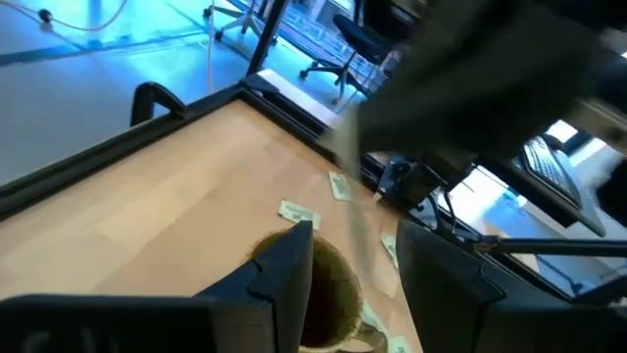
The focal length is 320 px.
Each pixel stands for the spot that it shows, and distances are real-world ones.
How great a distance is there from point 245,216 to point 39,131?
4.644ft

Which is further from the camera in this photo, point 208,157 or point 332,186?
point 332,186

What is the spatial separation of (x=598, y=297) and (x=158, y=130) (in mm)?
748

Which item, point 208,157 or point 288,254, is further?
point 208,157

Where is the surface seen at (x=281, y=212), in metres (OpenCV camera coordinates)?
(-0.048, 0.045, 0.441)

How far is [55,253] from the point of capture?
27.8 centimetres

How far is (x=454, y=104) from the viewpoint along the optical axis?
113 millimetres

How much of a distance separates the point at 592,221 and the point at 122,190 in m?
1.07

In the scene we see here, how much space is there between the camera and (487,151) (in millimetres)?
138

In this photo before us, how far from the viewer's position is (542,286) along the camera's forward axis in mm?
597

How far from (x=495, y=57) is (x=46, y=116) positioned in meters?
1.79

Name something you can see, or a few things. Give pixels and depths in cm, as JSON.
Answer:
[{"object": "mug", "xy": [329, 294], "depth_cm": 28.4}]

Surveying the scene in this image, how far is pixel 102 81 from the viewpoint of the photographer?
1674mm

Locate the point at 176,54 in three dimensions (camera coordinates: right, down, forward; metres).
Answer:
(-0.963, -0.865, 2.172)

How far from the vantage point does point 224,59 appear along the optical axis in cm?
240.3

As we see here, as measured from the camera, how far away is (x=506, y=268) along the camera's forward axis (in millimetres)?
585

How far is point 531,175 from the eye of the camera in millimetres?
869

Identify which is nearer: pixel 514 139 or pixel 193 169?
pixel 514 139
